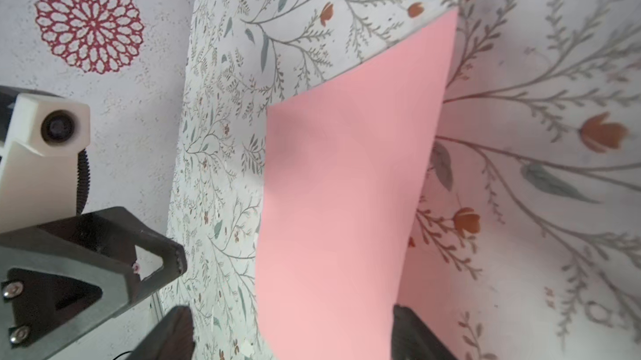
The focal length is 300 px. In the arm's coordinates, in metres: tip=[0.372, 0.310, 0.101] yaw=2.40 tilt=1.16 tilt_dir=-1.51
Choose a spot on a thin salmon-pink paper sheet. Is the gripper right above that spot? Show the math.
Thin salmon-pink paper sheet: pixel (349, 138)
Going straight down, the gripper lands at: (439, 293)
Error right in the image ≈ -0.051 m
Error up in the image ≈ 0.081 m
Image right, in the arm's axes = (cos(yaw), sin(yaw)) = (cos(2.40), sin(2.40)) = (-0.737, 0.675)
Image up, in the arm's axes = (-sin(yaw), cos(yaw)) = (-0.675, -0.737)
Move = error right × image right + error up × image up = -0.051 × (-0.737, 0.675) + 0.081 × (-0.675, -0.737) = (-0.017, -0.094) m
New position = tip + move = (0.372, 0.310) + (-0.017, -0.094) = (0.355, 0.216) m
Length of the move = √((-0.017)² + (-0.094)²) = 0.096 m
Lined up (within 0.02 m)? 0.096 ≥ 0.02, so no
